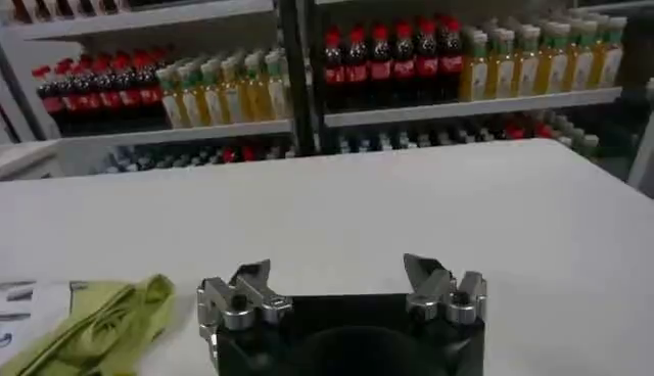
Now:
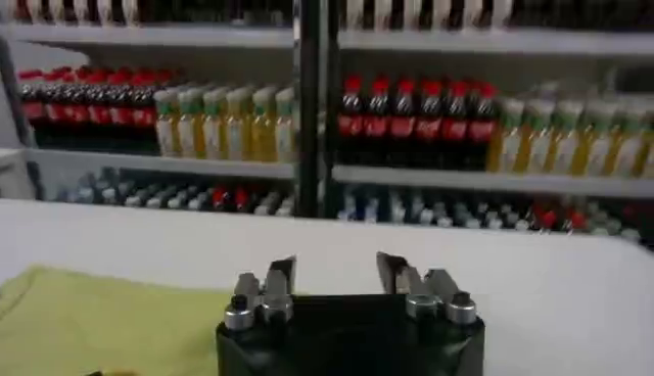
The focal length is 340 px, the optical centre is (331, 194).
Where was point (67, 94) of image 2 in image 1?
[79, 84]
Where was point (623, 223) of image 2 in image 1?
[586, 131]
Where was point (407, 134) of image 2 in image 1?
[386, 76]
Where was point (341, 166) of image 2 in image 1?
[331, 114]
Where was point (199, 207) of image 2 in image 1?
hidden
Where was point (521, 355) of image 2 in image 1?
[452, 213]
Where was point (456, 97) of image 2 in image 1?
[427, 35]
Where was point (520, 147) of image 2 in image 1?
[488, 74]
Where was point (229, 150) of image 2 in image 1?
[230, 114]
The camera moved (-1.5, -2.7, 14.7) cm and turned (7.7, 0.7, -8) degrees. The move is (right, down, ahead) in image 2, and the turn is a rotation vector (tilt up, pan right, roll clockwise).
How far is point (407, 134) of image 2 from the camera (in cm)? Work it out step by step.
Match in image 1: (386, 76)
Lens distortion: small
Without the rotation = (386, 76) rotated by (-7.7, -0.7, 8) degrees = (392, 133)
Disparity in x = 392 - 407 = -15 px
Pixels from centre = 392 - 331 = 61 px
Depth = (focal length * move right - pixels from centre * move ahead) / disparity = (340 * (-1.5) - 61 * 14.7) / (-15) = (-510 - 896.7) / (-15) = -1406.7 / (-15) = 93.8 cm
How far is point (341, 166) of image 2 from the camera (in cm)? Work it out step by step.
Match in image 1: (331, 114)
Lens distortion: small
Without the rotation = (331, 114) rotated by (-7.7, -0.7, 8) degrees = (335, 161)
Disparity in x = 335 - 341 = -6 px, too small to triangulate
Depth ≈ 95.1 cm
